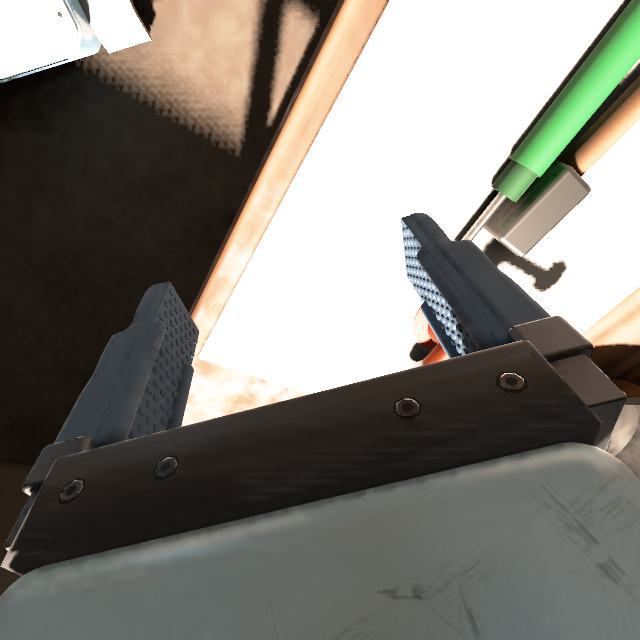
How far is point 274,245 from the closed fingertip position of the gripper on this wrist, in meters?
0.256

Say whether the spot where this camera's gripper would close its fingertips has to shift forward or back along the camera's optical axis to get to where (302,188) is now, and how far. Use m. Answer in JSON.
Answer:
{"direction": "forward", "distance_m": 0.212}

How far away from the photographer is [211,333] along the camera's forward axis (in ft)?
1.505

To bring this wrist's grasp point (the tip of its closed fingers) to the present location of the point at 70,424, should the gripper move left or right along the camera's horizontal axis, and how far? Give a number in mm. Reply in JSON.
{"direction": "left", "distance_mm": 52}

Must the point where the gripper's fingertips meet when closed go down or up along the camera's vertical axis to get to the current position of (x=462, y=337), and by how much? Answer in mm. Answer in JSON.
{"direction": "down", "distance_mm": 23}

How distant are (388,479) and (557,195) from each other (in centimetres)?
40.5

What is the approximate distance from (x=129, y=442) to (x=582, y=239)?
1.723 feet

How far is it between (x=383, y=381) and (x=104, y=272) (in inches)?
55.66

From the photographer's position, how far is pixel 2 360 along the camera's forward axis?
1.418 m

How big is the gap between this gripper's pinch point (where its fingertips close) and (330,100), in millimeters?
252

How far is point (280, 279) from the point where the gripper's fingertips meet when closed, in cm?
27.5

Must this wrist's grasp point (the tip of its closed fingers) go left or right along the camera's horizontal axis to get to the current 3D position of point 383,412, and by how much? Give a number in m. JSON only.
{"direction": "right", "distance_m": 0.022}

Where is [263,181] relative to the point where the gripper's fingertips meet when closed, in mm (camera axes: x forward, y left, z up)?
(210, 45, 121)

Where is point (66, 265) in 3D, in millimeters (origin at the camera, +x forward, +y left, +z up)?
(1219, 853, 183)

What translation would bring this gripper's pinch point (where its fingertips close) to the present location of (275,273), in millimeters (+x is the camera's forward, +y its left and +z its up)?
(266, 40, 36)

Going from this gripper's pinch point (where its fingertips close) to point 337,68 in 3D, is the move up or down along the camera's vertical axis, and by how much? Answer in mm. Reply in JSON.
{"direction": "up", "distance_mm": 200}

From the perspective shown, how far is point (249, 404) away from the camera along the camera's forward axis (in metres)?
0.554

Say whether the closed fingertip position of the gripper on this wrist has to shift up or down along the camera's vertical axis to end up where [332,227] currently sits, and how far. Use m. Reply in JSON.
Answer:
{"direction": "up", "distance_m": 0.083}

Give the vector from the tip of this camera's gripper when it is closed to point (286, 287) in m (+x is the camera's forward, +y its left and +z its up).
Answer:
(0.279, 0.029, 0.021)

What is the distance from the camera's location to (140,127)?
100.7 centimetres
